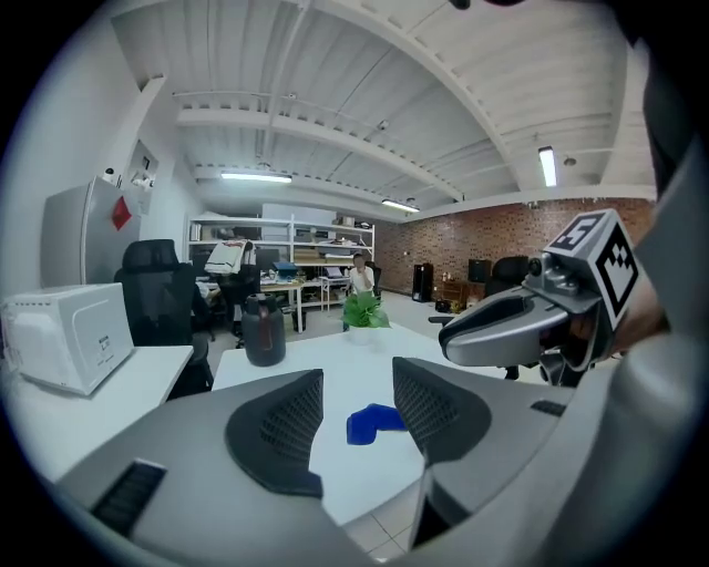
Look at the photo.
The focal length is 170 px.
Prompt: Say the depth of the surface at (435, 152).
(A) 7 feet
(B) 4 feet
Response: A

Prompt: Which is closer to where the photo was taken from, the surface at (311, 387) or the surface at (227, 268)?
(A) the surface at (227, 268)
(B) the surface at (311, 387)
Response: B

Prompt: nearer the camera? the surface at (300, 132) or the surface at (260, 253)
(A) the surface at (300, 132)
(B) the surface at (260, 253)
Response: A

